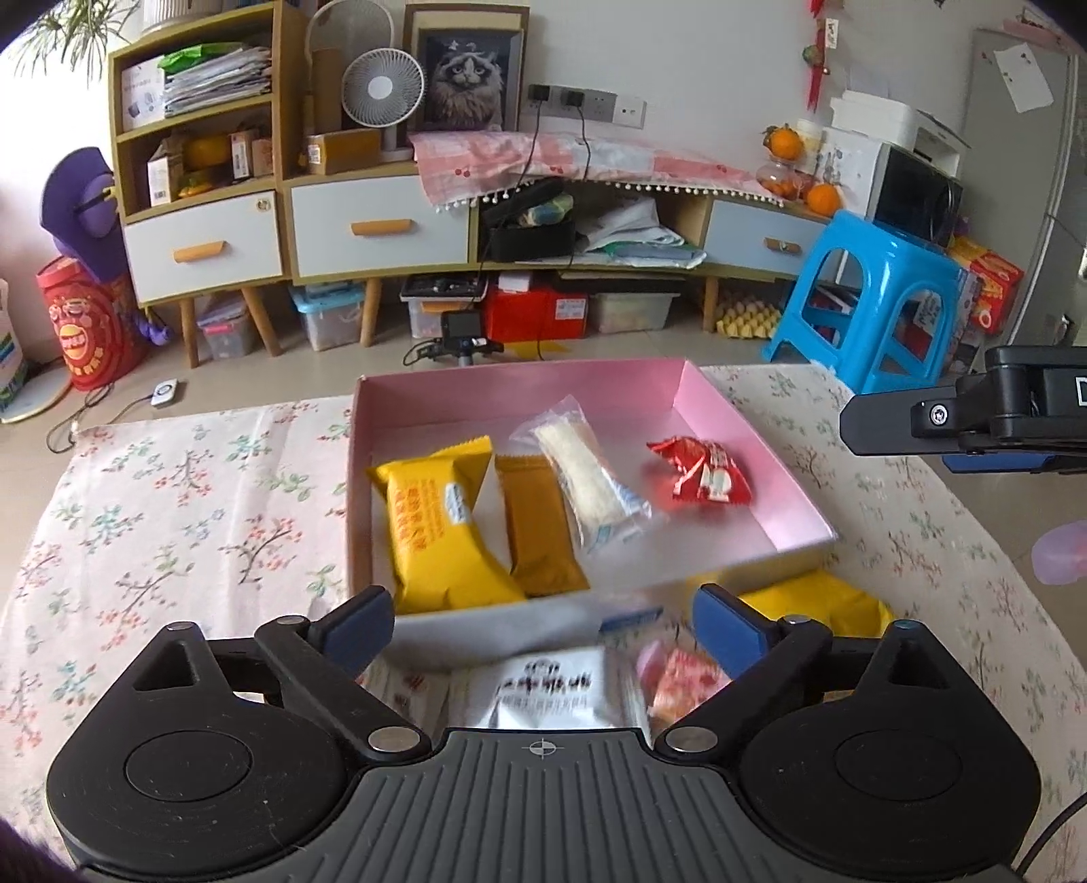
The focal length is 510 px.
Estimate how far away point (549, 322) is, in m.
1.144
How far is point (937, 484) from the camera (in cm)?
37.2
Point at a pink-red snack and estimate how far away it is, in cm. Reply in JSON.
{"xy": [679, 683], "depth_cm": 20.3}
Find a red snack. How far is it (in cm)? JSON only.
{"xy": [704, 471], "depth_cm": 30.5}
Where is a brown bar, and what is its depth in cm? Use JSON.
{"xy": [541, 535], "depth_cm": 27.9}
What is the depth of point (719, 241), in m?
1.088
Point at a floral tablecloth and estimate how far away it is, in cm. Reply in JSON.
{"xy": [188, 517], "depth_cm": 27.9}
